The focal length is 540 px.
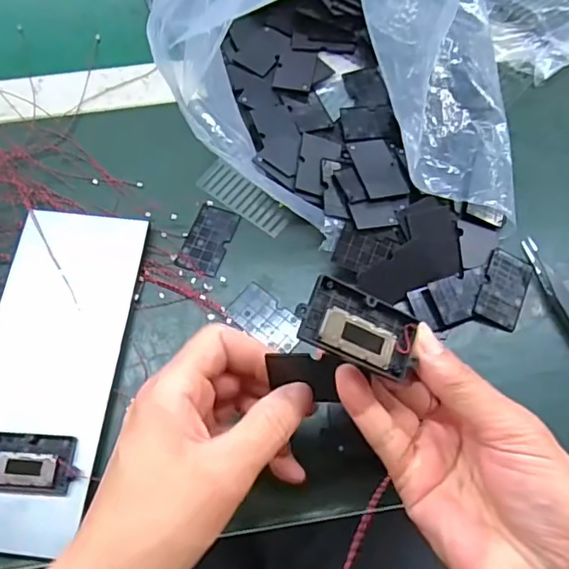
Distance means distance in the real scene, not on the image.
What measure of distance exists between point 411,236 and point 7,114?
0.986 feet

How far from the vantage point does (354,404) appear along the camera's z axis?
0.810ft

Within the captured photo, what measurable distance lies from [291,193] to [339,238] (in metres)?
0.04

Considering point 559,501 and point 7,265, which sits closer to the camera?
point 559,501

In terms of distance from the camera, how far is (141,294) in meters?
0.35

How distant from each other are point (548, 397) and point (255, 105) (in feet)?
0.91

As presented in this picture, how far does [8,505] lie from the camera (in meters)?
0.30

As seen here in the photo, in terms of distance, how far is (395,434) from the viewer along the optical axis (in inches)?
9.80

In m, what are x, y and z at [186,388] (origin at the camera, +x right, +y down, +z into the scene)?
(-0.043, 0.046, 0.239)

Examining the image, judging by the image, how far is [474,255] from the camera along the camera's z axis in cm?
35.2

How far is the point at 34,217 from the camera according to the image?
1.189ft

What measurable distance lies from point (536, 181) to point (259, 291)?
0.21 metres

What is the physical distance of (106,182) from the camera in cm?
38.1

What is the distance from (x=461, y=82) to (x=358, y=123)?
7.4cm

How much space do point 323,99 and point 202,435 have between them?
0.897ft

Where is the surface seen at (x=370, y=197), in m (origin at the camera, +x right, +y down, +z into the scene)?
(0.056, -0.056, 0.351)

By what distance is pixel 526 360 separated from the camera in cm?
33.4

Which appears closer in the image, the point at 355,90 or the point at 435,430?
the point at 435,430

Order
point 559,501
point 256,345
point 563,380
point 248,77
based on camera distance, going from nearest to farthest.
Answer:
point 559,501 → point 256,345 → point 563,380 → point 248,77

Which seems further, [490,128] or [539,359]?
[490,128]

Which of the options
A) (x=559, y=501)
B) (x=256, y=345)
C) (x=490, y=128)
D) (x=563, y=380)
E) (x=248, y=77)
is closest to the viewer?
(x=559, y=501)

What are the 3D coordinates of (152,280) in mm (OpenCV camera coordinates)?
(-85, -3, 351)

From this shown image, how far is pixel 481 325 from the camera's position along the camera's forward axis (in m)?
0.34
